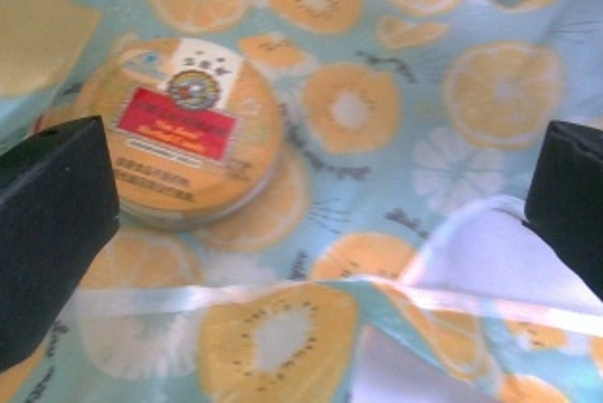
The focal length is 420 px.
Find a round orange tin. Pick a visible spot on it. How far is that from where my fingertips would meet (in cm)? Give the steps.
Where the fingertips would meet: at (311, 153), depth ≈ 10.8 cm
Round orange tin: at (183, 137), depth ≈ 14.3 cm
Forward = object depth - fingertip depth = 14.3 - 10.8 = 3.5 cm
Right of the fingertips ≈ -4.2 cm
Down from the fingertips ≈ -0.7 cm
Straight-line distance = √(forward² + right² + down²) = √(3.5² + (-4.2)² + (-0.7)²) = 5.5 cm
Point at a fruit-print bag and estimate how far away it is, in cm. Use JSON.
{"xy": [386, 105], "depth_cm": 18.5}
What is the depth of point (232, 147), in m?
0.147
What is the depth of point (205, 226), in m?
0.148
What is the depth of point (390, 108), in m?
0.185
